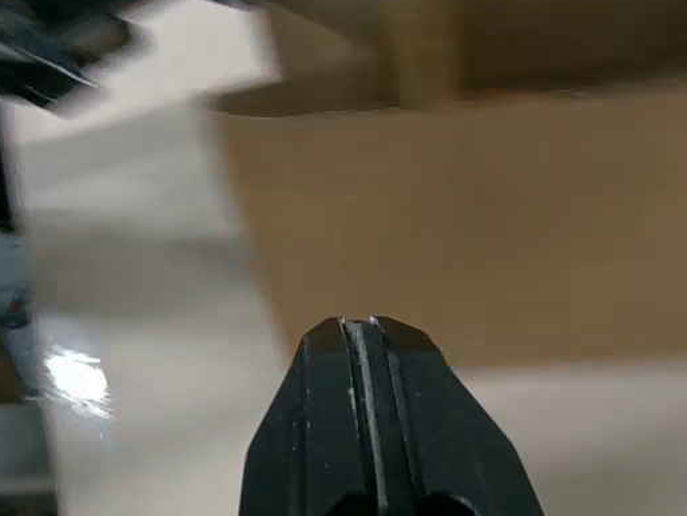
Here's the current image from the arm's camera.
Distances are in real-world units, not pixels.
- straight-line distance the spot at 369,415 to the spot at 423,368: 0.5 inches.
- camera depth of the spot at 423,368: 2.8 inches.
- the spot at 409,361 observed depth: 2.9 inches.
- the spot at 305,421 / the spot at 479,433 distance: 0.8 inches.
